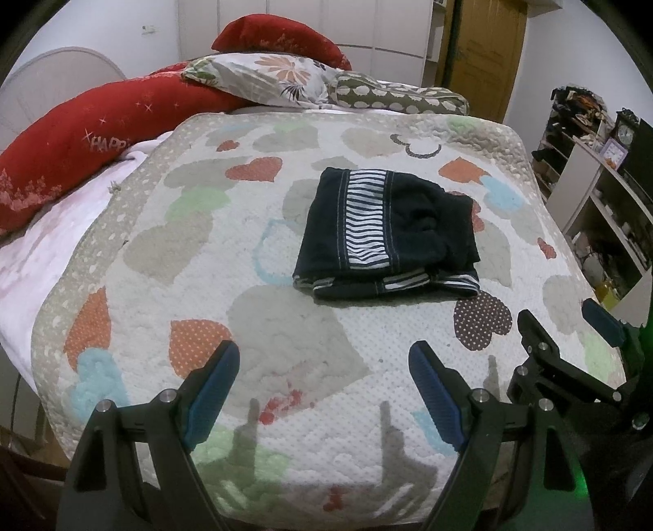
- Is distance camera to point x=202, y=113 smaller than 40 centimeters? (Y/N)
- N
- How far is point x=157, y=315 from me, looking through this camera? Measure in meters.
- 0.20 meters
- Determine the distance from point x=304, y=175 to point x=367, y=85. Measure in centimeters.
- 46 centimeters
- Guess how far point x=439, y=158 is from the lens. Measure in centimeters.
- 40 centimeters
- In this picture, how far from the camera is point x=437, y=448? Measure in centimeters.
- 14 centimeters
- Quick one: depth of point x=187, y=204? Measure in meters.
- 0.30 meters
